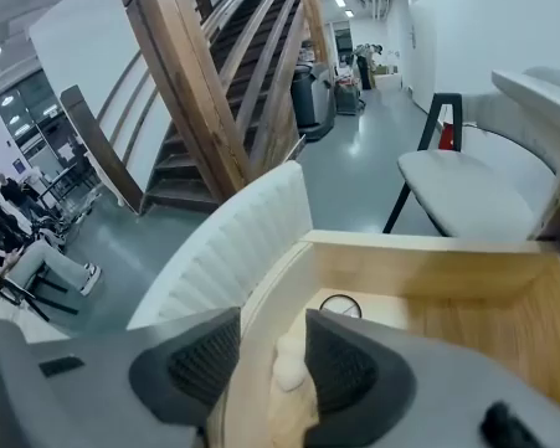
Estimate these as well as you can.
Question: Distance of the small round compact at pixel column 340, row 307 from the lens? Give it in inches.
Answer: about 8.1 in

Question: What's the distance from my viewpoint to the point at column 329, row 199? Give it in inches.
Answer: about 46.0 in

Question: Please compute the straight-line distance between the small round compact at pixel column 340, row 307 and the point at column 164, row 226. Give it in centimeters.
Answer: about 154.1 cm

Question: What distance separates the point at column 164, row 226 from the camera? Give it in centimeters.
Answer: about 137.2 cm

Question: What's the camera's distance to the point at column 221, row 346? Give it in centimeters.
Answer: about 8.7 cm

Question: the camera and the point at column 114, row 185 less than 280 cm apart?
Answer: yes

